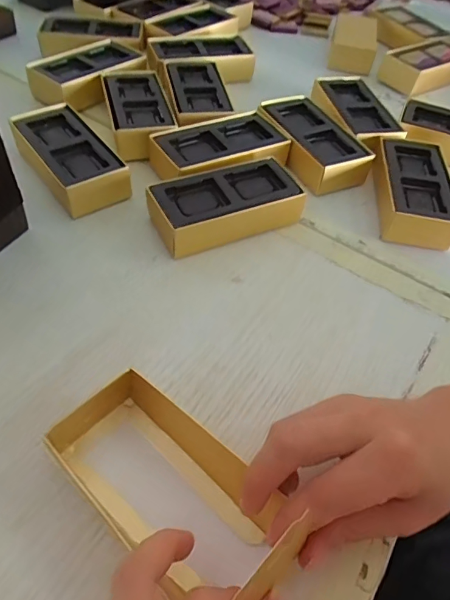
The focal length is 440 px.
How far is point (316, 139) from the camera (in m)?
0.406
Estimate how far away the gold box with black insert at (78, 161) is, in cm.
37.8
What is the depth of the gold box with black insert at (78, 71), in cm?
47.6
